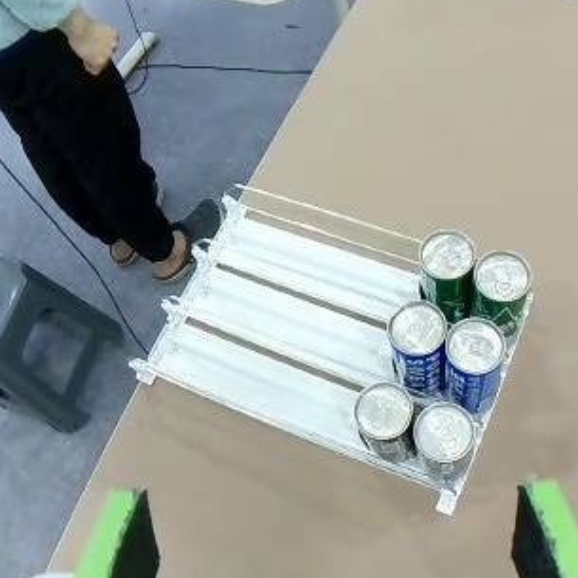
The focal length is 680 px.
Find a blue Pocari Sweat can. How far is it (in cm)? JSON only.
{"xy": [419, 326], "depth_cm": 58.5}
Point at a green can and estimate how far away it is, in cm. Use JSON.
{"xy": [444, 256], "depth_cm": 61.3}
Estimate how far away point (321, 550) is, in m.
0.650
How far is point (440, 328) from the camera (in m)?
0.581
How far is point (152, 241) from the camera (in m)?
1.663
